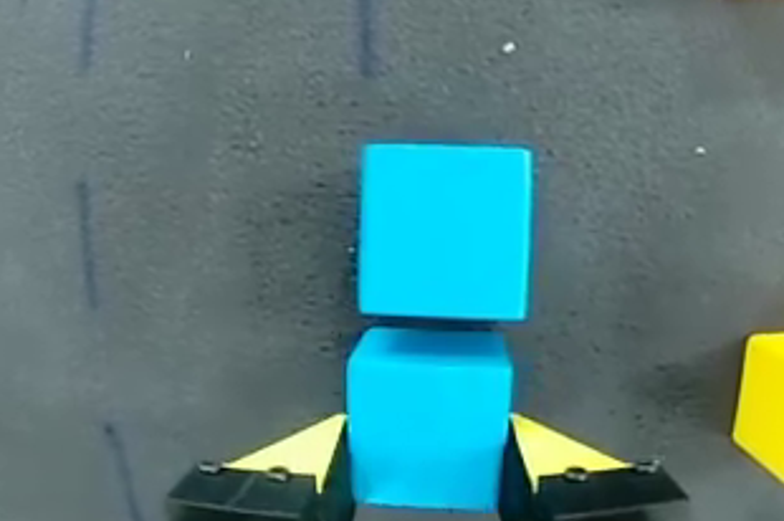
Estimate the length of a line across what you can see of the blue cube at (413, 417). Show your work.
Physical span ≈ 3.0 cm
Edges: (347, 415), (507, 422)
Span in pixels = √((507 − 347)² + (422 − 415)²) = 160 px
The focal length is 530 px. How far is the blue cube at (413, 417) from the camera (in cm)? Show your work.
Distance from the camera = focal length × physical span / span in pixels = 530 × 3.0 / 160 = 9.9 cm
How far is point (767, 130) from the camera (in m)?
0.12
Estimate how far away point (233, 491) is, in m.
0.07
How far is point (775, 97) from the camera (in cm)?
11.6
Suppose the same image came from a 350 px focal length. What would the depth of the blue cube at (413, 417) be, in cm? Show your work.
Distance from the camera = focal length × physical span / span in pixels = 350 × 3.0 / 160 = 6.6 cm
